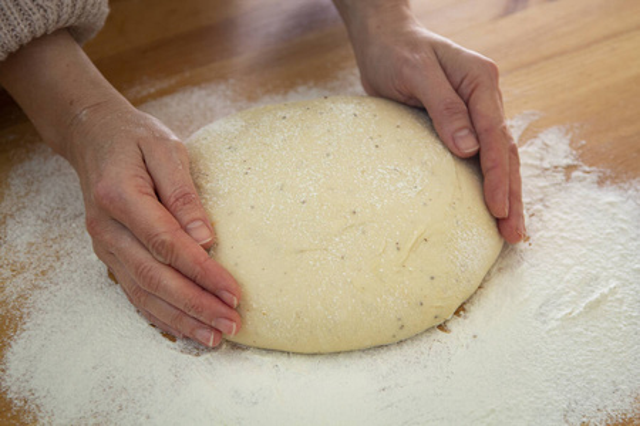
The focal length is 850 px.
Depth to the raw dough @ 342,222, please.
59.1 centimetres
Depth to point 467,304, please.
62.2 centimetres
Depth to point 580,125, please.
74.0 centimetres
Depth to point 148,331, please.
61.3 centimetres
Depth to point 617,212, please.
67.4 centimetres
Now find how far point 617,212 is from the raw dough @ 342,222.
23.7 centimetres
